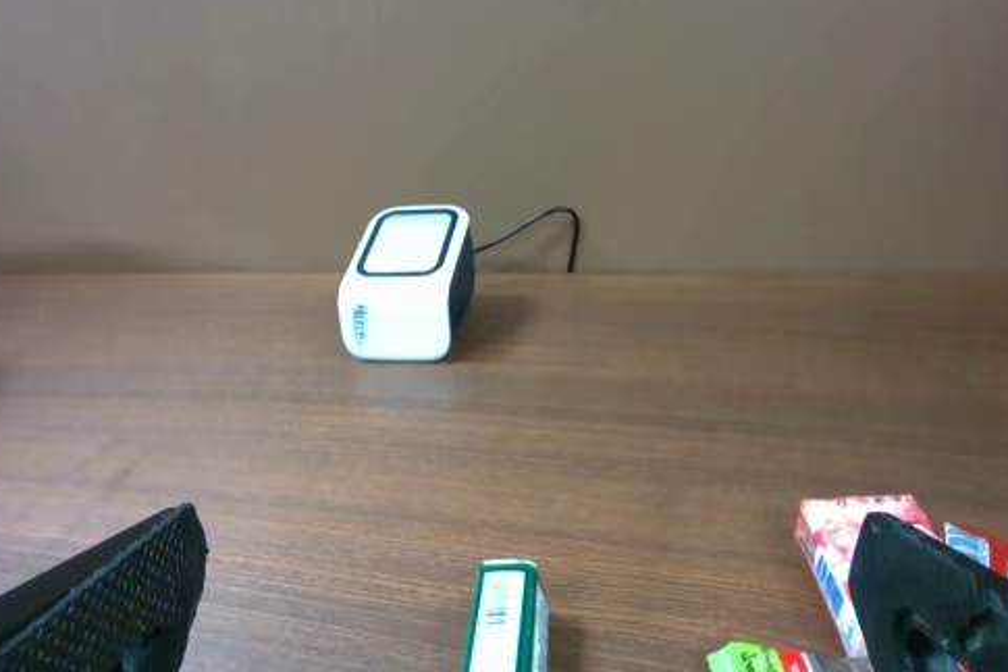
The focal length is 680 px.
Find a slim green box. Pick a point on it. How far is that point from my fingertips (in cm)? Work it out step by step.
Where the fingertips would meet: at (526, 543), depth ≈ 9.5 cm
Slim green box: at (508, 618), depth ≈ 26.4 cm
Forward = object depth − fingertip depth = 26.4 − 9.5 = 16.9 cm
Right of the fingertips ≈ -0.7 cm
Down from the fingertips ≈ 9.2 cm
Straight-line distance = √(forward² + right² + down²) = √(16.9² + (-0.7)² + 9.2²) = 19.3 cm
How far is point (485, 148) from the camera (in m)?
0.616
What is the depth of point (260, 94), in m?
0.640
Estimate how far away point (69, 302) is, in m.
0.702
